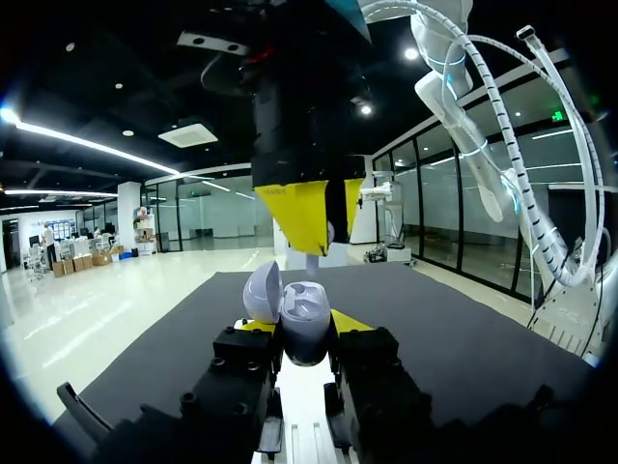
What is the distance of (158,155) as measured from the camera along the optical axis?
3.298 meters

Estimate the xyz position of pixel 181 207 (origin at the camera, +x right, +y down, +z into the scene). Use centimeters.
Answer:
(-347.9, -74.3, 457.2)

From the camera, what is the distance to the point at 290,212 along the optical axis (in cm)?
8.4

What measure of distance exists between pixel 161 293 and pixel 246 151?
3.448m

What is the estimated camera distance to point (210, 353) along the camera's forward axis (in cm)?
24.4

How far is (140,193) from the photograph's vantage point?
14.336 ft

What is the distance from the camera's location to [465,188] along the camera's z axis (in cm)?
218.7

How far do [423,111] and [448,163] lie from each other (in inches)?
36.79

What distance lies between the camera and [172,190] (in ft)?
14.867

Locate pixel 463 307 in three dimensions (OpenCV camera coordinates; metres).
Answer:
(0.306, 0.146, 0.306)

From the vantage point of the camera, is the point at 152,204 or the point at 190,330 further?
the point at 152,204

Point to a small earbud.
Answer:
(314, 260)

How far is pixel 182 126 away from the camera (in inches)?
92.84

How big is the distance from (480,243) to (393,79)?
239.0 cm

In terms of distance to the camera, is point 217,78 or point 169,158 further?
point 169,158

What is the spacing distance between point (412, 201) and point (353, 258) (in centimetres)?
159.1

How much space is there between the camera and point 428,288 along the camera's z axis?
44.4 centimetres

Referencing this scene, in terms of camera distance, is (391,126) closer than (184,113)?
No
